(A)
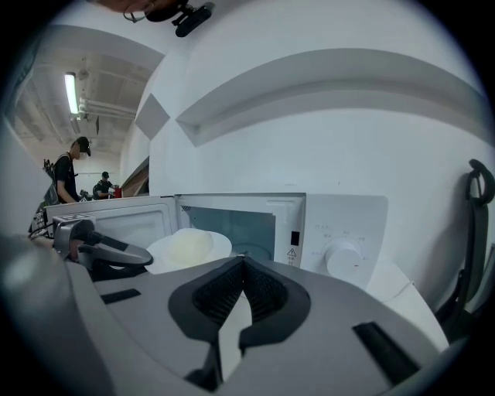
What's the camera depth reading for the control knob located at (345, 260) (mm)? It's roughly 95mm from the lens.
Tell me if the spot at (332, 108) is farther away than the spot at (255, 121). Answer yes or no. no
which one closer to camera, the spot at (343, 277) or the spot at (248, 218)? the spot at (343, 277)
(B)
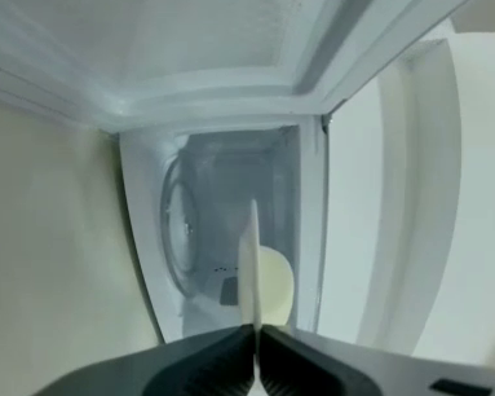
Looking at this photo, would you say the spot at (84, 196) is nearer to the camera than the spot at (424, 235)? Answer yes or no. yes
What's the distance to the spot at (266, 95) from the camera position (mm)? Close to 178mm.
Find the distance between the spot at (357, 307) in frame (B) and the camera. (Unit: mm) Depth: 572mm.
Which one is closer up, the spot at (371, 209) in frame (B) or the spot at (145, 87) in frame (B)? The spot at (145, 87) in frame (B) is nearer the lens.
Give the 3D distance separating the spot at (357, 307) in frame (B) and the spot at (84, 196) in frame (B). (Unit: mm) Roughly 797mm in a straight line.
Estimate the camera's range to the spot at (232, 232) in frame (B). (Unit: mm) Maybe 464mm.
